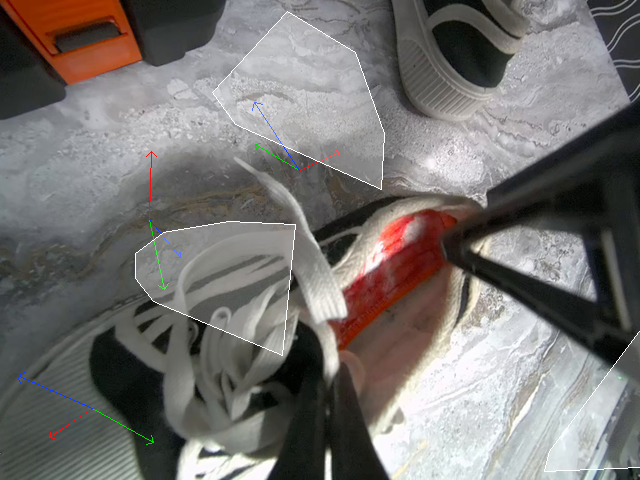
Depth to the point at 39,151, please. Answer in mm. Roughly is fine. 139 millimeters
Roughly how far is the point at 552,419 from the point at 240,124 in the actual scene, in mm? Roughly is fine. 356 millimeters
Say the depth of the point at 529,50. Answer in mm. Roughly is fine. 293 millimeters
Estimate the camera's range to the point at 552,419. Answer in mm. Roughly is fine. 247 millimeters
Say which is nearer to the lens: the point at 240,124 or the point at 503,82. the point at 240,124
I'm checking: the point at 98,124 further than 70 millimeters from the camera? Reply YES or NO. YES
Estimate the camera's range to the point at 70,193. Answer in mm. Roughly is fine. 142 millimeters
